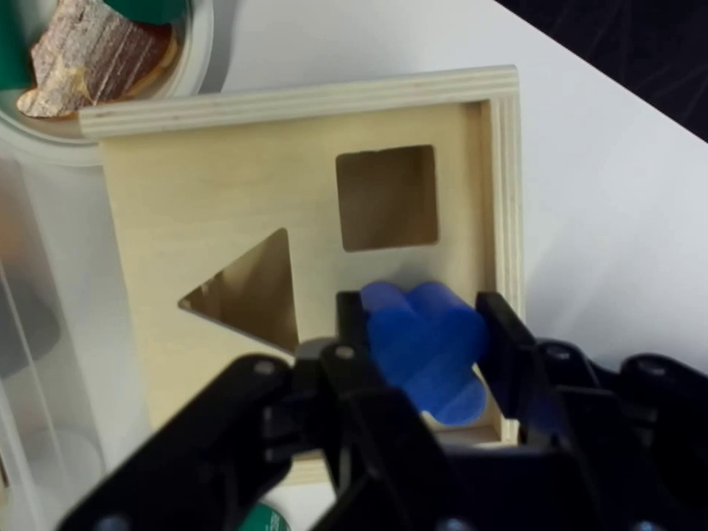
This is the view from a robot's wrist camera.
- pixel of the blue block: (425, 346)
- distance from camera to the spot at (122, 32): 27.4cm.
